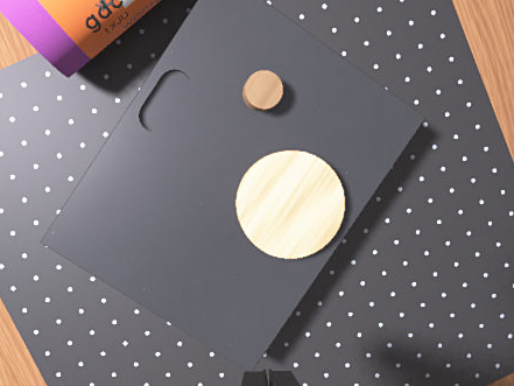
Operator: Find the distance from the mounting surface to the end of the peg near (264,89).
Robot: roughly 0.5 in
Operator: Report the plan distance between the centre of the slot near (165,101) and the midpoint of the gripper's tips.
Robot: roughly 4.4 in
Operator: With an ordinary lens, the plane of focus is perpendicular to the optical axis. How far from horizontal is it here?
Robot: roughly 9 degrees
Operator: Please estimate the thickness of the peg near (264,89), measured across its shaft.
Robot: roughly 0.7 in
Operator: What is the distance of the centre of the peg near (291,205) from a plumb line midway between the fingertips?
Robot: roughly 2.3 in
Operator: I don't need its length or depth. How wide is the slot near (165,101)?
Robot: roughly 0.6 in
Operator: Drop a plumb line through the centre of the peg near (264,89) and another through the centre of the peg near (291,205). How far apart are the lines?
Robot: roughly 2.3 in
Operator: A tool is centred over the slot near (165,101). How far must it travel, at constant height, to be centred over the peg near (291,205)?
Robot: roughly 3.2 in
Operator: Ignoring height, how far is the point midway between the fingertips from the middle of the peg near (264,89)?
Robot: roughly 4.3 in
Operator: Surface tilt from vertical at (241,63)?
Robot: roughly 90 degrees
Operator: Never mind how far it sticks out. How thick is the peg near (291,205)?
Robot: roughly 2.1 in
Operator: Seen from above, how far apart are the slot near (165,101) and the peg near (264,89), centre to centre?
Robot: roughly 1.9 in
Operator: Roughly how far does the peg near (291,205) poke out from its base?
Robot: roughly 0.3 in
